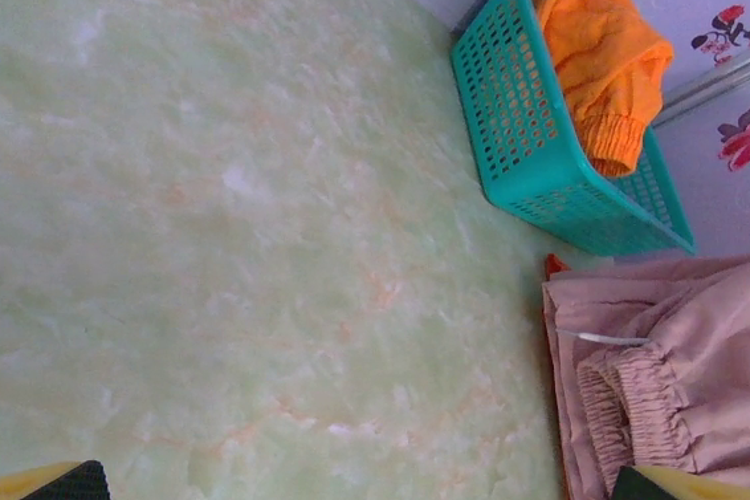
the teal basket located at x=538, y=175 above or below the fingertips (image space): above
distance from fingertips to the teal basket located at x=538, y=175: 41.4 cm
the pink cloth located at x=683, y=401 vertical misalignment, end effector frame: 17.8 cm down
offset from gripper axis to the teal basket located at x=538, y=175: 15.5 cm right / 5.7 cm down
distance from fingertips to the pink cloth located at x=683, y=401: 37.2 cm
